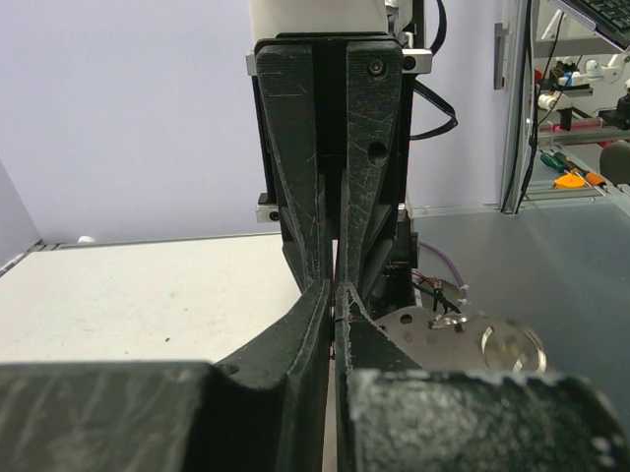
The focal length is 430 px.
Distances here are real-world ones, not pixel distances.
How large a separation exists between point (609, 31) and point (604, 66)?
0.80 meters

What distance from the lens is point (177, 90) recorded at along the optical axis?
0.82 metres

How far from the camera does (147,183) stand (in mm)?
929

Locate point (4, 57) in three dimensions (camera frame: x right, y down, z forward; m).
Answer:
(-0.570, -0.329, 0.830)

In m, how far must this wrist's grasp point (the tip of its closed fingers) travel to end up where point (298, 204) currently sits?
0.04

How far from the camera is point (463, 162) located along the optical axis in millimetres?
841

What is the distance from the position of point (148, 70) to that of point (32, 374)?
2.905ft

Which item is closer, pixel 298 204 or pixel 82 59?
pixel 298 204

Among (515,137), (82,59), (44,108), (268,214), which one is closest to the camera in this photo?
(268,214)

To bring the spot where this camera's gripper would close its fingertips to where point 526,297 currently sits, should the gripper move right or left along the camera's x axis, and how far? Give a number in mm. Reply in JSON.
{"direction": "right", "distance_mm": 307}

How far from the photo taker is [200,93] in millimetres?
823

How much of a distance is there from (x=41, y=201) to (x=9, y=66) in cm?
28.0

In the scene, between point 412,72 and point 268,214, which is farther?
point 268,214

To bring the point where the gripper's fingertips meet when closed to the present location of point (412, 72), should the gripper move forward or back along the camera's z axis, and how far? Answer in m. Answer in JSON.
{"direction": "forward", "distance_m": 0.030}

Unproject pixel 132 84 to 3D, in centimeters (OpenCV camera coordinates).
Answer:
(-34.1, -28.5, 82.8)

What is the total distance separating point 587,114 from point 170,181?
1.29 m

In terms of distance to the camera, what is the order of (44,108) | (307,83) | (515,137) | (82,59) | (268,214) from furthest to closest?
(44,108) → (82,59) → (515,137) → (268,214) → (307,83)

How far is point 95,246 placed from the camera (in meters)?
0.95

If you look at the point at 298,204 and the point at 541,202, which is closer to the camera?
the point at 298,204

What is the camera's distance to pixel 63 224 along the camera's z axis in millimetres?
1004

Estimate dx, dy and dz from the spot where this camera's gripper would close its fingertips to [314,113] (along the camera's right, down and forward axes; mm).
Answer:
(-7, -68, 24)

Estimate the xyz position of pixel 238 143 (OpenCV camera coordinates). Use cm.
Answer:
(-14.9, -18.4, 86.3)

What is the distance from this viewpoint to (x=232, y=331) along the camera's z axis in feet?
2.09

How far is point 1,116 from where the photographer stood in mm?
889

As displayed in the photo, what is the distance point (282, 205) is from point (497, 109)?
0.73 m

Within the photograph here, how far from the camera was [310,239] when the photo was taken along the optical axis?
0.17m

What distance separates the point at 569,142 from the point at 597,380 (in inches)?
37.53
